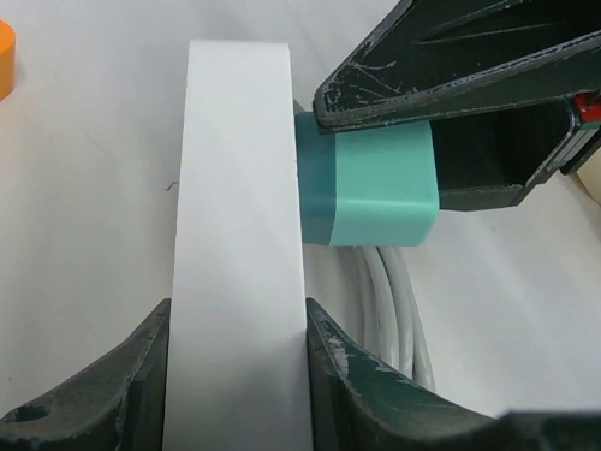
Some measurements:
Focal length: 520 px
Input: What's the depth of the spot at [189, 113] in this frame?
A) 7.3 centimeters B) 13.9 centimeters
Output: B
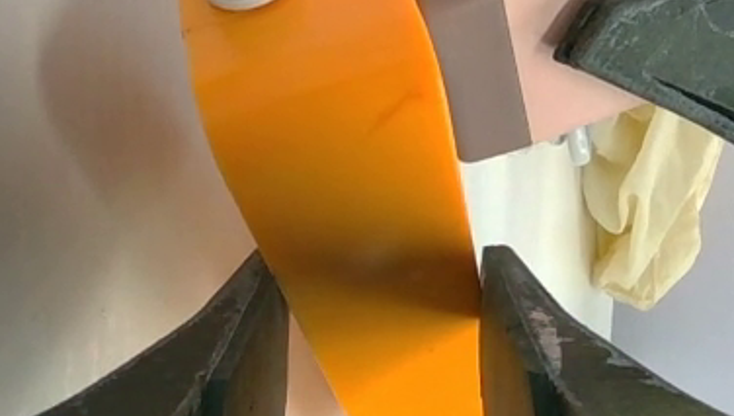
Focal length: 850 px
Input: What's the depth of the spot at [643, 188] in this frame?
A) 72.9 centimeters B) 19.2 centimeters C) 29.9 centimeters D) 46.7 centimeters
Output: D
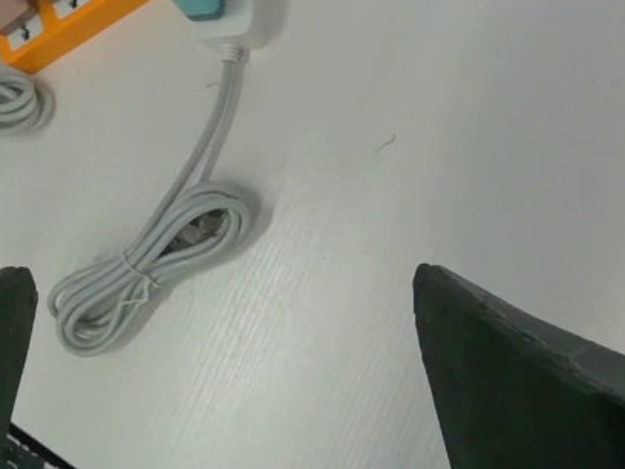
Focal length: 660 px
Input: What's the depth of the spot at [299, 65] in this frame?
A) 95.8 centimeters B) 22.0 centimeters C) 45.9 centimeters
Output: C
